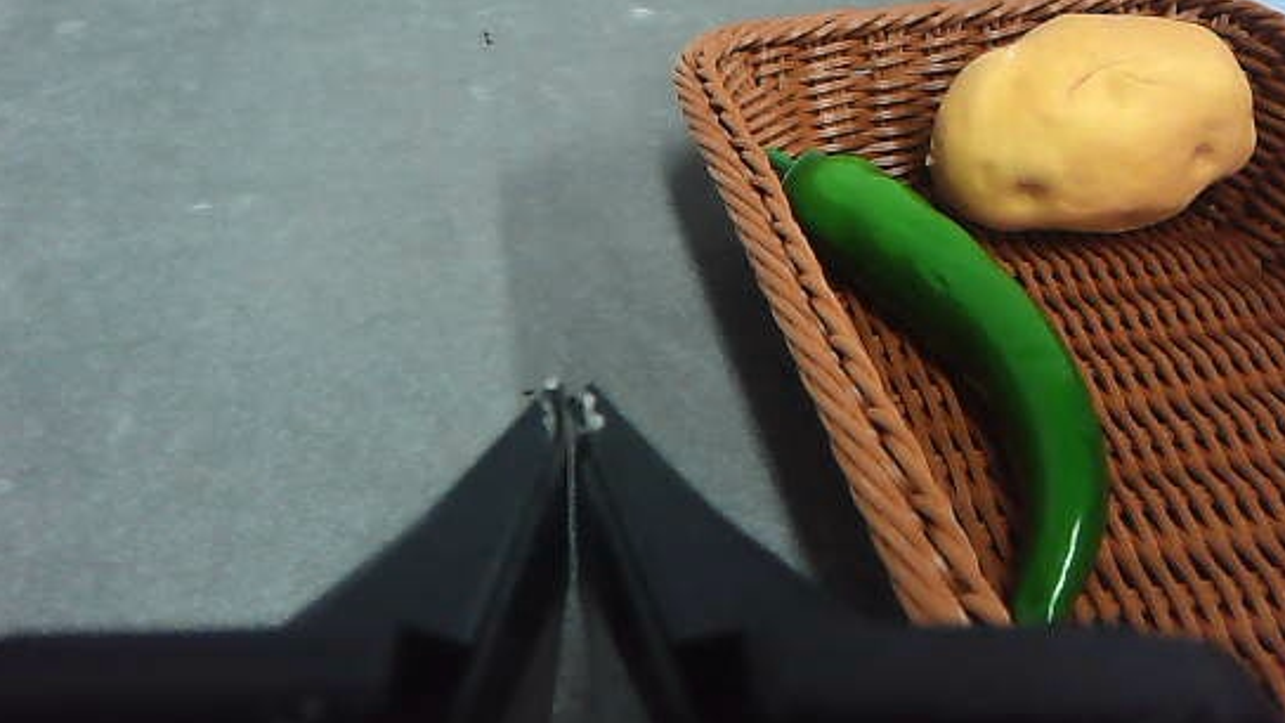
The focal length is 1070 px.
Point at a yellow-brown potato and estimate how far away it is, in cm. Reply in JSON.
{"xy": [1094, 121], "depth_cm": 29.2}
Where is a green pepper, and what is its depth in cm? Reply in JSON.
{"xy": [967, 331], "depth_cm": 26.3}
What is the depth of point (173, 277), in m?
0.354
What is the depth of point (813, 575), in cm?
24.5
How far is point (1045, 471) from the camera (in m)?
0.233
